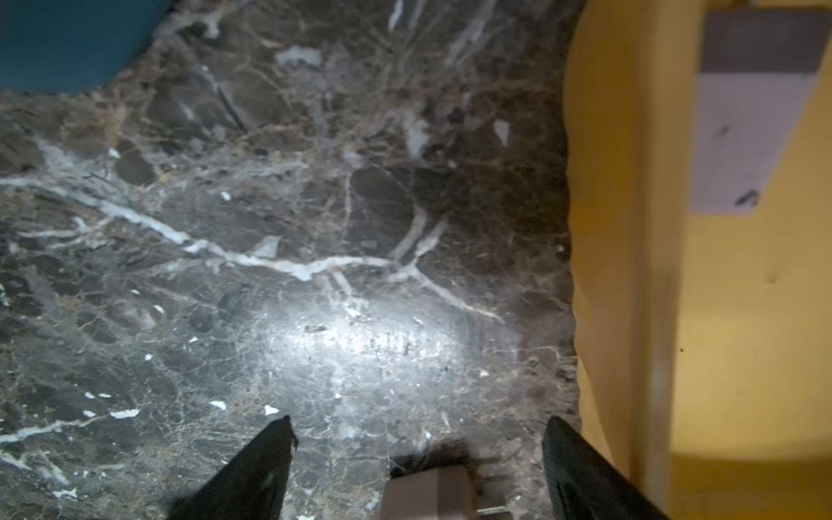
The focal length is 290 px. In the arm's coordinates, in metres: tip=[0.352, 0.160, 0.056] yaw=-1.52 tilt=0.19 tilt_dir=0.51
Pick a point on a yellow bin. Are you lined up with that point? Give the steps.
Yellow bin: pixel (703, 304)
Spot straight below the gripper: (421, 354)
Error right in the picture ≈ 0.114 m
Error up in the picture ≈ 0.029 m
Picture right, in the arm's axes = (cos(yaw), sin(yaw)) = (cos(-1.52), sin(-1.52)) = (0.051, -0.999)
Picture up, in the arm's axes = (-sin(yaw), cos(yaw)) = (0.999, 0.051)
Move = error right × picture right + error up × picture up = 0.114 × (0.051, -0.999) + 0.029 × (0.999, 0.051) = (0.035, -0.112) m
New position = tip + move = (0.352, 0.160) + (0.035, -0.112) = (0.387, 0.048) m
Distance to move = √(0.035² + (-0.112)²) = 0.117 m
Lined up (within 0.02 m)? 0.117 ≥ 0.02, so no
